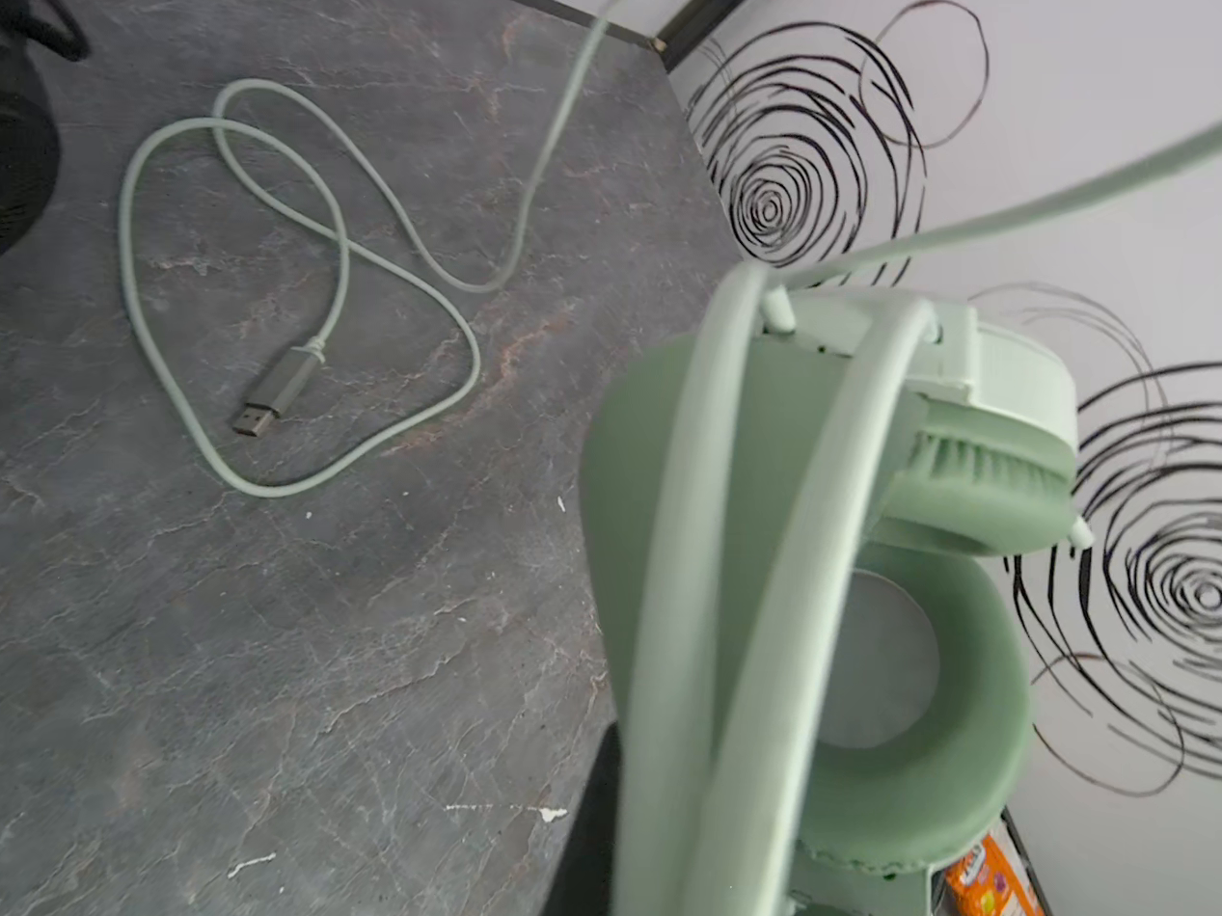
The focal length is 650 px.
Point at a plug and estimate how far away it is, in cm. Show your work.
Position in the image: (276, 390)
Edges: (242, 434), (309, 350)
Size in the image = √((309 - 242)² + (434 - 350)²) = 107 px
Physical size ≈ 4.8 cm
Depth = focal length · physical size / size in the image = 650 · 4.8 / 107 = 29.2 cm
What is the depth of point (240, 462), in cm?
28.1
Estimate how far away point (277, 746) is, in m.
0.255
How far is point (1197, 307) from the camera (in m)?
0.504
